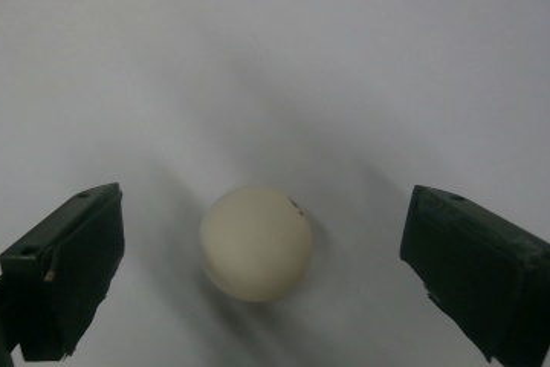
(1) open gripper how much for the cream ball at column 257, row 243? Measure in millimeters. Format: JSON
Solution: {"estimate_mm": 37}
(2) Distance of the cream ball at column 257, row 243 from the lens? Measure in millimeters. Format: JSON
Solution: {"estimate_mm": 105}
